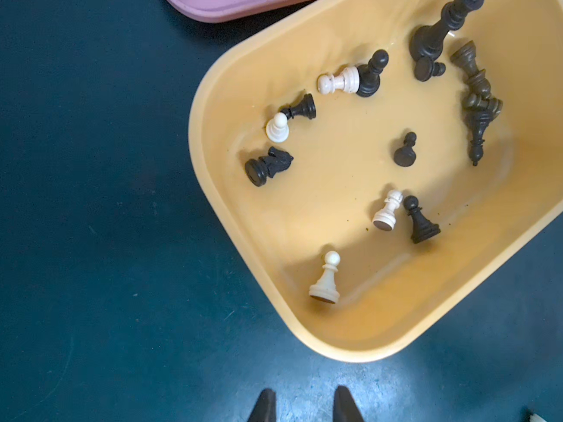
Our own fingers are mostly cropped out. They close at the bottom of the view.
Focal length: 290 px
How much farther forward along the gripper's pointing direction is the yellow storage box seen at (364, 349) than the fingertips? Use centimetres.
approx. 4.6 cm
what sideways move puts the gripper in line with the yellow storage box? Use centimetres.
3.1 cm right
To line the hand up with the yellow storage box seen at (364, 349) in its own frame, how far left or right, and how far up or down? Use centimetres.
3.1 cm right / 2.1 cm down
